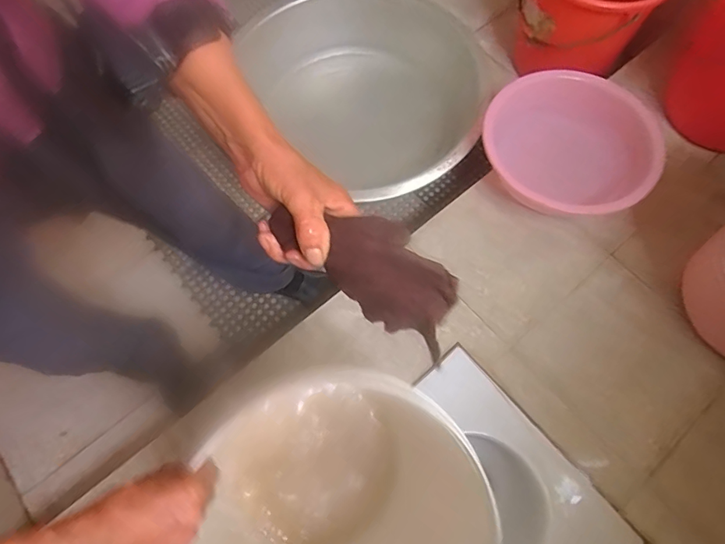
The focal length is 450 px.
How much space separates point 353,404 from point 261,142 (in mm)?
532

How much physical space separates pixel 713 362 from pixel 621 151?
0.41 meters

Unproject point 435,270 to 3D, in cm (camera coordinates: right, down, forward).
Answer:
(5.3, -0.1, 32.7)

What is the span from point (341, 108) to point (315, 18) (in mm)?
238

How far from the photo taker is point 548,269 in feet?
2.86

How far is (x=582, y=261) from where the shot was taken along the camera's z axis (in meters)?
0.88

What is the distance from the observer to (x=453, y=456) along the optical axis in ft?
2.35

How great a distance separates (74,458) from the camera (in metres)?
0.93

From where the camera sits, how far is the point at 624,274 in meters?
0.87

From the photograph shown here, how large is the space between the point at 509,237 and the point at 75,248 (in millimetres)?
957

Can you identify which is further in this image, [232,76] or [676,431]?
[676,431]

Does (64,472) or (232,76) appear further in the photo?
(64,472)

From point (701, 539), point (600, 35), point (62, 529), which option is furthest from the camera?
point (600, 35)

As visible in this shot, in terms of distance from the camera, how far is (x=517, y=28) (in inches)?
42.19

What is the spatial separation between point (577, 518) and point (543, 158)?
25.34 inches

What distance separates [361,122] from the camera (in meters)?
1.27

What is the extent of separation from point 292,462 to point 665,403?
643 mm

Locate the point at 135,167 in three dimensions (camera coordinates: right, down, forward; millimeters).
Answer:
(-255, -117, 513)

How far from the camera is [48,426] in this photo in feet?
3.11

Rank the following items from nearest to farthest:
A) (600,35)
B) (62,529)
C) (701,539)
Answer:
(62,529) < (701,539) < (600,35)

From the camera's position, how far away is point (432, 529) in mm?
686

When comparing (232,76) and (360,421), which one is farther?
(360,421)

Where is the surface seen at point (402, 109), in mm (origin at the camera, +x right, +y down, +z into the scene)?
(105, -431, 1200)
